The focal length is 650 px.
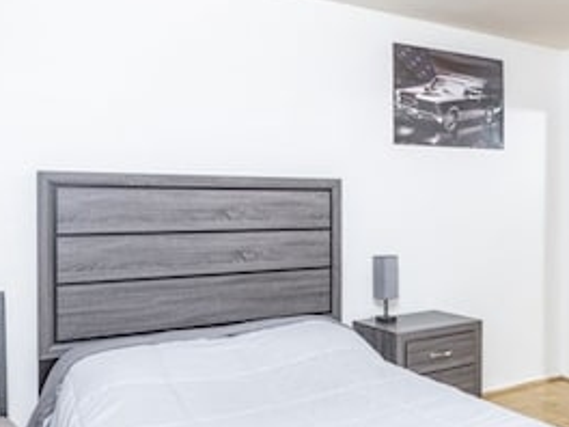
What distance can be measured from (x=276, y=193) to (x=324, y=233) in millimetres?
367

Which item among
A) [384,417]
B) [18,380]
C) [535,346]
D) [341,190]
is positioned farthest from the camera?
[535,346]

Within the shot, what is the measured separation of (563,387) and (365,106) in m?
2.55

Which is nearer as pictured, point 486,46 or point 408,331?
point 408,331

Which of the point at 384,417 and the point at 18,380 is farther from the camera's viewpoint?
the point at 18,380

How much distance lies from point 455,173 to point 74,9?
2412mm

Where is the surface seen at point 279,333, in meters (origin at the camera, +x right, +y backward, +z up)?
(-0.01, -3.15, -0.58)

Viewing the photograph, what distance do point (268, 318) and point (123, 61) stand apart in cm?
145

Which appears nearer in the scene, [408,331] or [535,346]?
[408,331]

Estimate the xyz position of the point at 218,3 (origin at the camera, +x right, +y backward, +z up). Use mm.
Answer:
(-311, -3522, 1081)

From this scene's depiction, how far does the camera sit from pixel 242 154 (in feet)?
11.7

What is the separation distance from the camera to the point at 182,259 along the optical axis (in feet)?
10.8

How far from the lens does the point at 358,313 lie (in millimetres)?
3867

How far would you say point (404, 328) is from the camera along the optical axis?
3.55 m

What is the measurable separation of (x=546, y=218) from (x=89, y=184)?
3194 mm

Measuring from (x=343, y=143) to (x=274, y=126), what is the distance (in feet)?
1.49

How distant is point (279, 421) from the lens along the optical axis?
241 cm

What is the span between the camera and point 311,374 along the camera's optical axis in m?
2.87

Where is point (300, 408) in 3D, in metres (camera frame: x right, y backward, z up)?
(0.07, -2.54, -0.77)

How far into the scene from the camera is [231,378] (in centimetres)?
279

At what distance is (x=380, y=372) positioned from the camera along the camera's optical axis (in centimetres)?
292

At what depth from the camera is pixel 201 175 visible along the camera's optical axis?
3425 mm

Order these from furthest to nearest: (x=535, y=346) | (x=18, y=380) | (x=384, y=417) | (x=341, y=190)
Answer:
(x=535, y=346) > (x=341, y=190) > (x=18, y=380) > (x=384, y=417)
